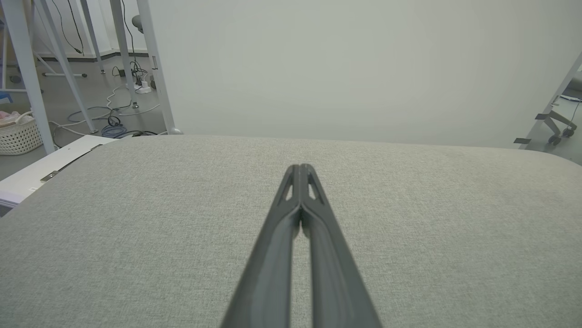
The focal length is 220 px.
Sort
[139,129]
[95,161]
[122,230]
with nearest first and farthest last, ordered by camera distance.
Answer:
[122,230] → [95,161] → [139,129]

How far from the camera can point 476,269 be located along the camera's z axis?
0.220 meters

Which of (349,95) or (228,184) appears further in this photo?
(349,95)

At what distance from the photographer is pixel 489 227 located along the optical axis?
266 millimetres

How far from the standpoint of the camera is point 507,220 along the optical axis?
278 millimetres

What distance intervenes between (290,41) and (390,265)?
530 mm

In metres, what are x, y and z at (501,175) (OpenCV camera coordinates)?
(0.371, 0.033, 0.374)

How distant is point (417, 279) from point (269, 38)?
56.5 centimetres

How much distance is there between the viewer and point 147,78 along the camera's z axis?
1.831m

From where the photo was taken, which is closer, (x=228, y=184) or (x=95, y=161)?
(x=228, y=184)

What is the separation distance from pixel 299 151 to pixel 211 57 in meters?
0.383

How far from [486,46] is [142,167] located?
2.710ft

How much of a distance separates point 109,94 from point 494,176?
7.035 ft

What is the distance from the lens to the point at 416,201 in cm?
29.7

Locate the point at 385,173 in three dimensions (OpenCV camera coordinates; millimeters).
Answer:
(152, 27, 351)

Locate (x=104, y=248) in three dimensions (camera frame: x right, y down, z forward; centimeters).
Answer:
(-19.1, 9.5, 22.0)

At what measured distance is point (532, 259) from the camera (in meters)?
0.231

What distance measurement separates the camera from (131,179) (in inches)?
12.23

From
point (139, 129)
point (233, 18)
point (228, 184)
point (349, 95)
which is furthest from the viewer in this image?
point (139, 129)

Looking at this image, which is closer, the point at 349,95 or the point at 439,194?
the point at 439,194

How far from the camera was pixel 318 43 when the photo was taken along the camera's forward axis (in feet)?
1.832

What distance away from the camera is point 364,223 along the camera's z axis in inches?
10.28

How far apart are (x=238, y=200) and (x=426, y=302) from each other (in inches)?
8.73
